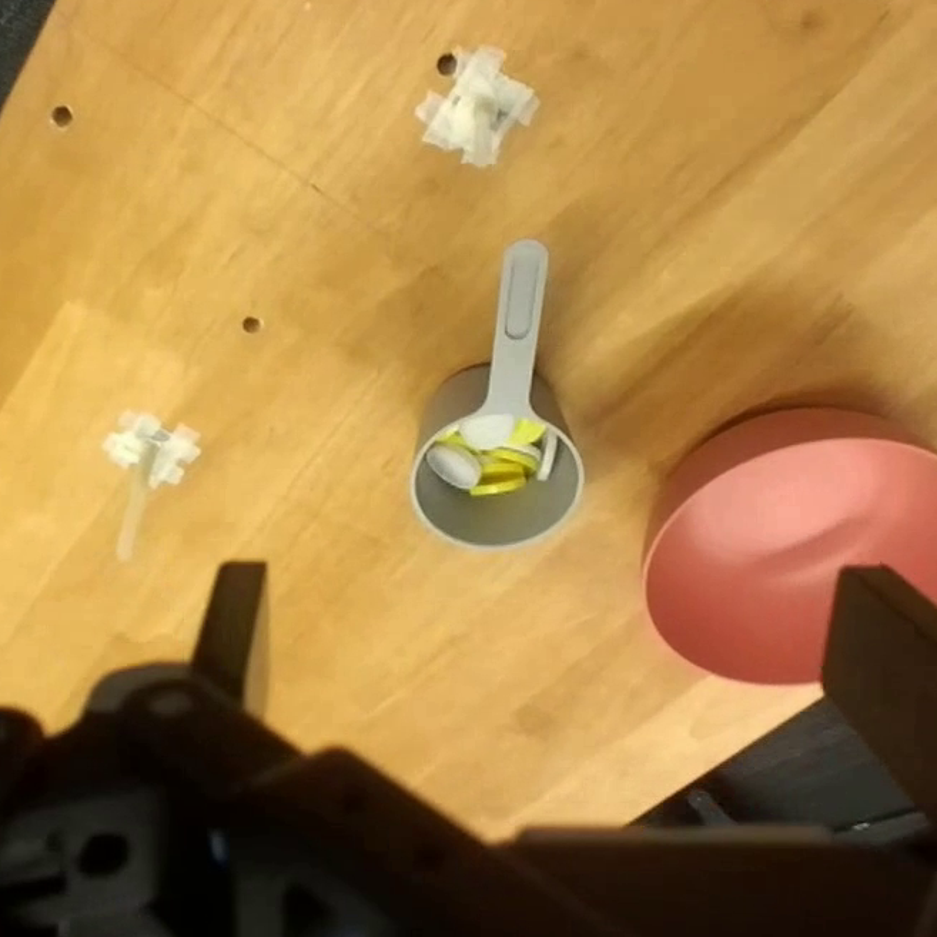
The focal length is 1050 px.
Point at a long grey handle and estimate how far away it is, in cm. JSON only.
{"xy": [524, 260], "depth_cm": 45.2}
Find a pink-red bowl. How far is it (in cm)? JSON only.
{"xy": [809, 495], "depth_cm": 57.7}
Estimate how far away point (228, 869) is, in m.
0.098
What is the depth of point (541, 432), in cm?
53.4
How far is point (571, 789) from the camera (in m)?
0.755
